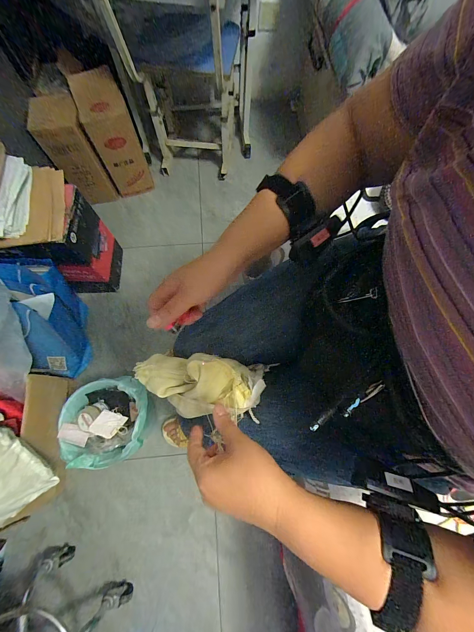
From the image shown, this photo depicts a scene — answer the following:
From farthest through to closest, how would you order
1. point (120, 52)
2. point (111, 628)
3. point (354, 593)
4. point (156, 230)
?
point (156, 230) → point (120, 52) → point (111, 628) → point (354, 593)

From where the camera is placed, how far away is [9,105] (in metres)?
0.802

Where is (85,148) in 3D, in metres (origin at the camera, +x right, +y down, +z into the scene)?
(-0.569, -0.631, 0.963)

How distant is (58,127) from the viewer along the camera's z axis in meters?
0.875

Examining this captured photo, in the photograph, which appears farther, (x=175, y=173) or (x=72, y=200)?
(x=175, y=173)

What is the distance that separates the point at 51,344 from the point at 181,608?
0.891m

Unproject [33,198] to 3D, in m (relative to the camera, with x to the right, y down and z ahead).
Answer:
(-0.570, -0.328, 0.716)

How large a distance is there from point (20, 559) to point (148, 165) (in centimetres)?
157.0

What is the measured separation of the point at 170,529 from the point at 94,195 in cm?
133.3

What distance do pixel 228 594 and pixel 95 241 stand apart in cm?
118.6

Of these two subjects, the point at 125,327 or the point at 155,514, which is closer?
the point at 155,514

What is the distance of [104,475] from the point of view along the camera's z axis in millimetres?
842

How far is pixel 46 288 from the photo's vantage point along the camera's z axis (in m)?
0.847

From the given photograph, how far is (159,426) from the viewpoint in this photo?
0.876 metres

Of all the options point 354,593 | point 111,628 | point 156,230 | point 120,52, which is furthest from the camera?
point 156,230

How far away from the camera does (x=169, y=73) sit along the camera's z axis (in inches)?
39.39

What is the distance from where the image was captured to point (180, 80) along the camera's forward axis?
1.061 meters

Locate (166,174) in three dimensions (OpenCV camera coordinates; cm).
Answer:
(-33.9, -68.5, 124.0)

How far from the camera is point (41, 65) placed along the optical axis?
0.871 meters

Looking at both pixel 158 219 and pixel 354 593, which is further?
pixel 158 219

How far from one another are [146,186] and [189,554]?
57.04 inches

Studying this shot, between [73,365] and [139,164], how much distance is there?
887 millimetres

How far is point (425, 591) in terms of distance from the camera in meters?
0.187
